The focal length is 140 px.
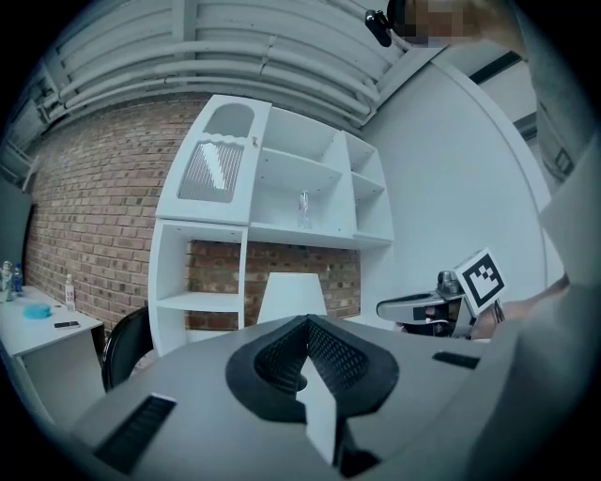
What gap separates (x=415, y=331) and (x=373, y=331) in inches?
8.18

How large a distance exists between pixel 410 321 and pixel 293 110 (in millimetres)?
1569

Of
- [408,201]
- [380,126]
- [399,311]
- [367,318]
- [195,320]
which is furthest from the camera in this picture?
[380,126]

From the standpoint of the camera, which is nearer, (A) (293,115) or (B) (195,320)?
(B) (195,320)

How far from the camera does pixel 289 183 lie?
713 mm

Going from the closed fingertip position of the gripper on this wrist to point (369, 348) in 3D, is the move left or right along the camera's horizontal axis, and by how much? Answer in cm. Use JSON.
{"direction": "right", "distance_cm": 2.5}

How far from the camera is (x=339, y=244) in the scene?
0.712m

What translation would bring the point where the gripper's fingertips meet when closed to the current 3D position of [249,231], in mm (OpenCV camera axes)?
(-194, -88, 371)

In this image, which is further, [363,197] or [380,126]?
[380,126]

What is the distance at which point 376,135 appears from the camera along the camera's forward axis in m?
1.134

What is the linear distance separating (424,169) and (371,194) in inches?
19.18

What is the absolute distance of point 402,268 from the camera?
891mm

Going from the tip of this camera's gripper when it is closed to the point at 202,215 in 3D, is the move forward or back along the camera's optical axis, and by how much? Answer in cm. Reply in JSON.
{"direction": "forward", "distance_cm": 25.0}

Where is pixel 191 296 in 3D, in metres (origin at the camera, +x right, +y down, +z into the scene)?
(-0.410, 0.204, 0.426)

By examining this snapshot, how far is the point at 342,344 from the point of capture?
66mm

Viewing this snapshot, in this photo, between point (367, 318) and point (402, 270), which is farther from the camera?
point (402, 270)

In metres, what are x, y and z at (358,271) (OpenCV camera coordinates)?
(0.388, 0.206, 0.932)

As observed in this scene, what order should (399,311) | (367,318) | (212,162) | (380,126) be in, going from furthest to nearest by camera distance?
1. (380,126)
2. (367,318)
3. (212,162)
4. (399,311)

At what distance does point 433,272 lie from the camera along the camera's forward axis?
0.680 metres

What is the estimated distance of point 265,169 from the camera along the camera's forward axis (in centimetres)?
60.3

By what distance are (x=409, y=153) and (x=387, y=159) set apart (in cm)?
22.3

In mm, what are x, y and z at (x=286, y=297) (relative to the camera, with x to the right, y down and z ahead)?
(-40, 146, 353)

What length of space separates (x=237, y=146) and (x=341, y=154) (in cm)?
50.1

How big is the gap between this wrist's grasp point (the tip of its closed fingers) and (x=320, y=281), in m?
0.734

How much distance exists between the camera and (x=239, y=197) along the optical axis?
1.345 feet

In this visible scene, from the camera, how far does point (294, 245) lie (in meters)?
0.790

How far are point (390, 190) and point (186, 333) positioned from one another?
5.198 ft
